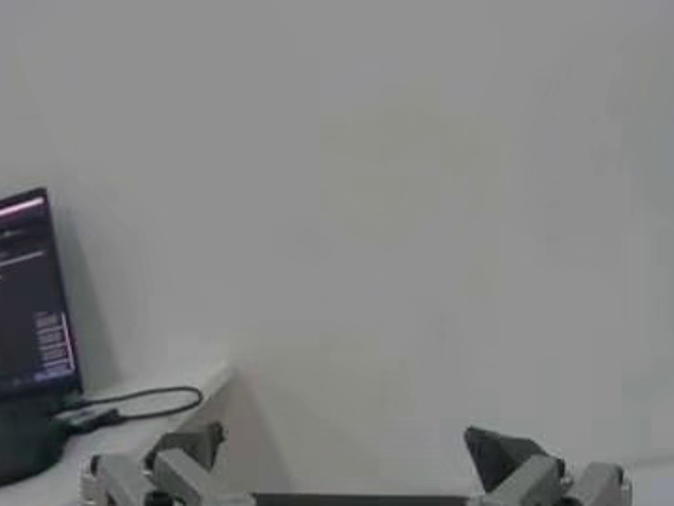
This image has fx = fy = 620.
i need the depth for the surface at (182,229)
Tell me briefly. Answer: Maybe 0.735 metres.
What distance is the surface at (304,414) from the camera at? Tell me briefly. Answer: Somewhere near 0.726 metres.
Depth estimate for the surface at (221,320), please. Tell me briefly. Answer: Roughly 0.735 metres.
